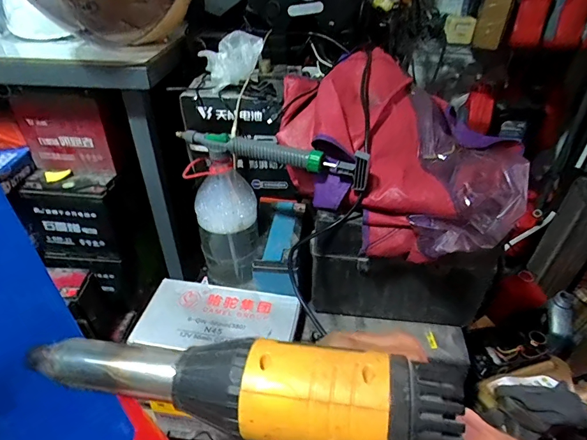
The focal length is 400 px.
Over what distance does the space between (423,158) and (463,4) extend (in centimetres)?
83.6

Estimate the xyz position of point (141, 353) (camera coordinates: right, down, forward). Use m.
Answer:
(-0.099, 0.087, 0.262)

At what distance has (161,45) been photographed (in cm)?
76.6

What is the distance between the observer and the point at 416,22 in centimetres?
102.0

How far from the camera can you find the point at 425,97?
688mm

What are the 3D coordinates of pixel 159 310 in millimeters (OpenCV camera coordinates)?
(-217, 148, 652)

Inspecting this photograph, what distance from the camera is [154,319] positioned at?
63.9 cm

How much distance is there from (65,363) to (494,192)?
53.3cm

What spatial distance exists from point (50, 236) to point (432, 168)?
2.601ft

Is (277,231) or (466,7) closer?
(277,231)

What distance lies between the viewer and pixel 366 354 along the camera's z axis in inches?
9.19

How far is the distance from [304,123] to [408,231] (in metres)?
0.22

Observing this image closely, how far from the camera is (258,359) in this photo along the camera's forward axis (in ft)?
0.76

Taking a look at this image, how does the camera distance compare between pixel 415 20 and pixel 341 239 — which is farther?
pixel 415 20

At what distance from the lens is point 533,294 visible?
40.77 inches

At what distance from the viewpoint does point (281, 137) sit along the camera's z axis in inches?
24.81

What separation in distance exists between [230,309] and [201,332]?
0.06 metres

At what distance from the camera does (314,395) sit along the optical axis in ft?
0.71

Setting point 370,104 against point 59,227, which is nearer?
point 370,104

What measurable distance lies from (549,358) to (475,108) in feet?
2.12

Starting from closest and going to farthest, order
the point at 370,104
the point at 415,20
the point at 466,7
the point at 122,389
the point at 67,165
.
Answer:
the point at 122,389, the point at 370,104, the point at 67,165, the point at 415,20, the point at 466,7

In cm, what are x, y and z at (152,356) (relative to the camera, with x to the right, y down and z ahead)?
(-9.1, 8.8, 25.9)

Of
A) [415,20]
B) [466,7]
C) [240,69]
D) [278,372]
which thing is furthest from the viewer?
[466,7]
